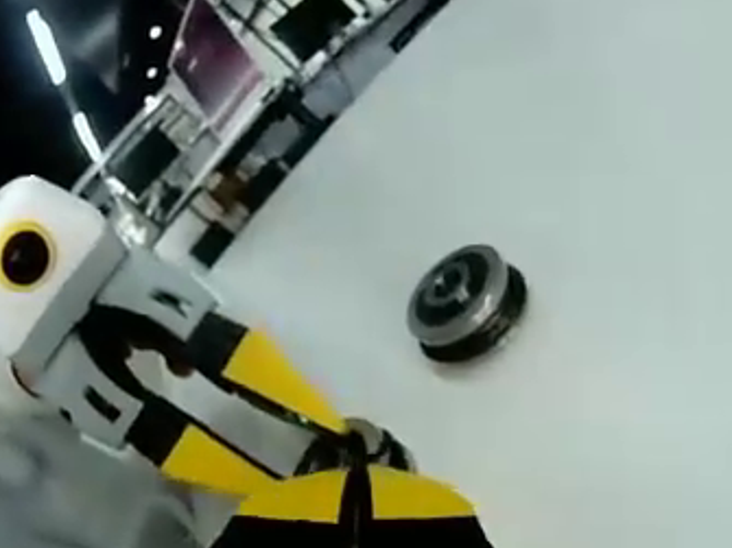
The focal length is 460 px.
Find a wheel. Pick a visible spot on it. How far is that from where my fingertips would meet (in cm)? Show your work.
Where the fingertips would meet: at (365, 447), depth ≈ 12.5 cm
Wheel: at (470, 304), depth ≈ 14.7 cm
Forward = object depth − fingertip depth = 14.7 − 12.5 = 2.2 cm
Right of the fingertips ≈ 3.5 cm
Down from the fingertips ≈ -4.0 cm
Distance = √(forward² + right² + down²) = √(2.2² + 3.5² + (-4.0)²) = 5.8 cm
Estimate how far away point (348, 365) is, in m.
0.21
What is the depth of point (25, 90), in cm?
287.7
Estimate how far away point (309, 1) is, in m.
2.46
